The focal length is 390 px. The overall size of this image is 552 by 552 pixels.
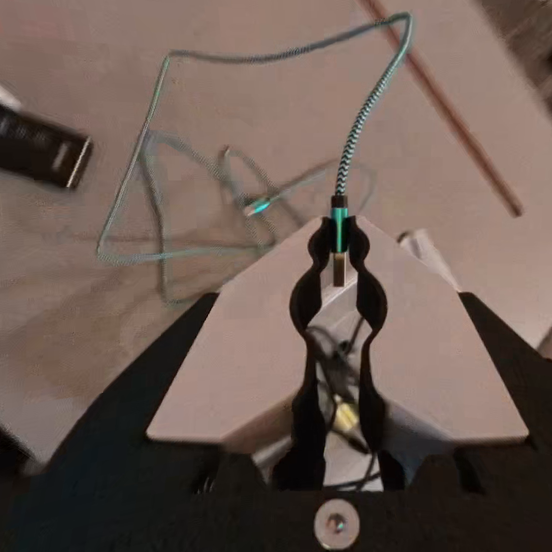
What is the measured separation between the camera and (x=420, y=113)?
48.0 cm

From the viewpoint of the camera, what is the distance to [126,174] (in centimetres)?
40.0

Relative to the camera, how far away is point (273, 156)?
1.423 ft

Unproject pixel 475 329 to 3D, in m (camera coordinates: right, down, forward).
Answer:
(0.044, 0.011, 0.079)

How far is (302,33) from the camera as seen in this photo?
0.448 metres

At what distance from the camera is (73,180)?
369mm

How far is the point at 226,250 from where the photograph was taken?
0.419 metres

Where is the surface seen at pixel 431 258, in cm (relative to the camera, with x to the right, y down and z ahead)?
(15.9, -2.0, 36.8)

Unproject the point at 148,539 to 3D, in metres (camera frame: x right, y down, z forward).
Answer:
(-0.015, 0.033, 0.055)

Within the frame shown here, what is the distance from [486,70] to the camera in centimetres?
51.1

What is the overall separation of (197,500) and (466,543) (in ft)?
0.116

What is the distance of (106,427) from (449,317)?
0.070 m

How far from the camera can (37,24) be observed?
1.276 ft

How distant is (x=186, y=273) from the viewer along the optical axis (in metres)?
0.409
